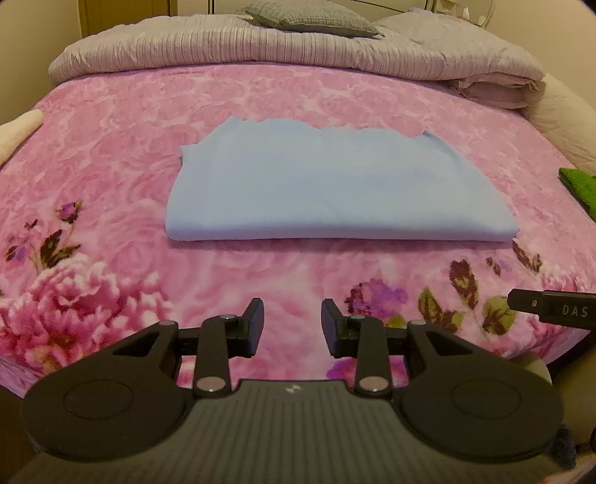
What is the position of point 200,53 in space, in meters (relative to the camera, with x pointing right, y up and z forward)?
(-0.270, 0.553, 0.665)

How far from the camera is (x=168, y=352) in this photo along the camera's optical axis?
2.96 inches

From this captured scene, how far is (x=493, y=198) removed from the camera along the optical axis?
34.1cm

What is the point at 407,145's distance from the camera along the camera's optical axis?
41.3 cm

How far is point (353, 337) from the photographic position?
0.096 meters

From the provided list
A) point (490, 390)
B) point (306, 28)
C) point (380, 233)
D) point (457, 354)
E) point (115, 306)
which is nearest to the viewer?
point (490, 390)

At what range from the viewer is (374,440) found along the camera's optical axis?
42 millimetres

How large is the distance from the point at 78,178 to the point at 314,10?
86.5 centimetres

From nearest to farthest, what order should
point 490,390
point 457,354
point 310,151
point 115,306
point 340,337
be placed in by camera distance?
point 490,390 < point 457,354 < point 340,337 < point 115,306 < point 310,151

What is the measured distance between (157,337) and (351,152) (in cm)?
36.7

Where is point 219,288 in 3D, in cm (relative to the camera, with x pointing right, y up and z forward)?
(-6.4, -4.5, 24.4)

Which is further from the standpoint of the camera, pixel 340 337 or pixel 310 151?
pixel 310 151

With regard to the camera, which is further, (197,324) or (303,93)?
(303,93)

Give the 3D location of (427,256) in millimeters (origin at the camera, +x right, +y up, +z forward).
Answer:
(154, -20, 288)

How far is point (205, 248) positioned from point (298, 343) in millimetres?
130

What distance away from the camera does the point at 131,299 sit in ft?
0.733

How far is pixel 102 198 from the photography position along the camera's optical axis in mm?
305

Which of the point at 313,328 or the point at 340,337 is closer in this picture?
the point at 340,337

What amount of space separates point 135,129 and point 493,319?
63.4cm

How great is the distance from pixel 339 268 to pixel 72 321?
271mm

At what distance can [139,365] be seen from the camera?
0.061 m

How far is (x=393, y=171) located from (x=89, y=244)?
0.386 metres

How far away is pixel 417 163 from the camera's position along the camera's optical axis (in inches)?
14.98
